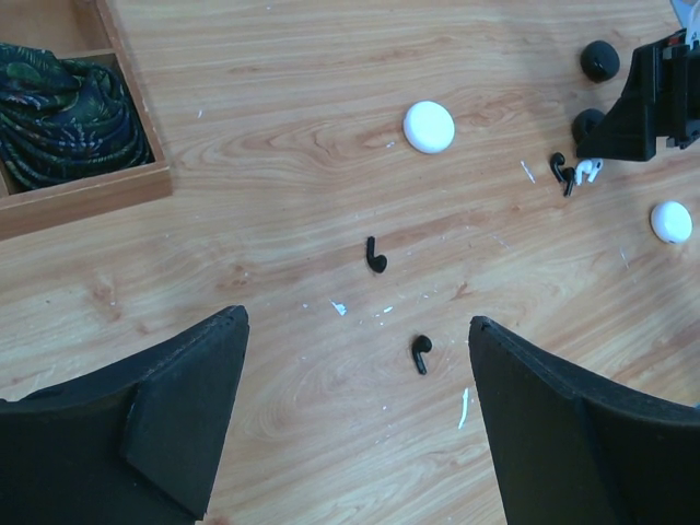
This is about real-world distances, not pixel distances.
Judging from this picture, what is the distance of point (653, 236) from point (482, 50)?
289 millimetres

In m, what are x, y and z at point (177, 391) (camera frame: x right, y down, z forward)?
(-0.040, 0.028, 0.094)

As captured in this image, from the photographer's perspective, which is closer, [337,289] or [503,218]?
[337,289]

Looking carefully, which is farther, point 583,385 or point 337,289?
point 337,289

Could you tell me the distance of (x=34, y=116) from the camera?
0.780ft

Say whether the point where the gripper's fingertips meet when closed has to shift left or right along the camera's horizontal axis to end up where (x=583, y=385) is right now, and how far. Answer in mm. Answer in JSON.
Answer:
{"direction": "right", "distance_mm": 45}

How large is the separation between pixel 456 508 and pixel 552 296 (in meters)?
0.21

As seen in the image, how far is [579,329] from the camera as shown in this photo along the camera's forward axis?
423 mm

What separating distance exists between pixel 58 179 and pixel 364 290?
225 mm

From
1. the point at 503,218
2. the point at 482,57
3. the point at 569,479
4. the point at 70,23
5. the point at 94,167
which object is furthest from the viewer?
the point at 482,57

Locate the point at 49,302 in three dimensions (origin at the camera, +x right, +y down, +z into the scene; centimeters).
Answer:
(-20.2, 2.4, 27.8)

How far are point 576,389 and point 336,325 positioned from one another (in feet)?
0.88

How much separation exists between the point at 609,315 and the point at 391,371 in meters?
0.26

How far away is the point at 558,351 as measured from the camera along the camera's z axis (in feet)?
1.34

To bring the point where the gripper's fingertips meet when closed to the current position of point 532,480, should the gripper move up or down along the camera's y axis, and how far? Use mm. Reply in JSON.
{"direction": "down", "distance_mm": 28}

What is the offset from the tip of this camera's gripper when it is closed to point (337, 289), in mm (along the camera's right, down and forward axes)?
(-15, 0, 198)

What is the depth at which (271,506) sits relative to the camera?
297mm

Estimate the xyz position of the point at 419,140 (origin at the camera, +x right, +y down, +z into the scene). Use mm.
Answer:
(57, -114, 388)

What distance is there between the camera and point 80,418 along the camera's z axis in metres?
0.06

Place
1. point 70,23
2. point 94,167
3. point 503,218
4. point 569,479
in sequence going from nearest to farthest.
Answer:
1. point 569,479
2. point 94,167
3. point 70,23
4. point 503,218

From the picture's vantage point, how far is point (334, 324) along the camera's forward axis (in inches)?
13.40

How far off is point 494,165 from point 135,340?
14.07 inches

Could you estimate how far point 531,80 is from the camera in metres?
0.47

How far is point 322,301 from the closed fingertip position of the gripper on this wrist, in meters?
0.19

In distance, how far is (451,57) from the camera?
1.449ft

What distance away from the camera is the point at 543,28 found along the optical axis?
501mm

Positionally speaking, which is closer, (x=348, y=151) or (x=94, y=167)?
(x=94, y=167)
